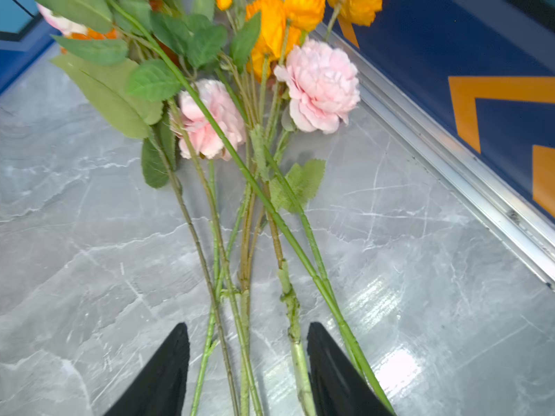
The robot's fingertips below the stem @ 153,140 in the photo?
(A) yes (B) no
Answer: A
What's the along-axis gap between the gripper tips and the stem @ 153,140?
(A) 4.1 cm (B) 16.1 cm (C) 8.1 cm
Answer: B
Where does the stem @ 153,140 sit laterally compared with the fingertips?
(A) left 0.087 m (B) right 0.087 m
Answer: A
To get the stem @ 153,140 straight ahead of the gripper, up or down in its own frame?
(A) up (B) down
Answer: A
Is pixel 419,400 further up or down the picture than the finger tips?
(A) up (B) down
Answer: B
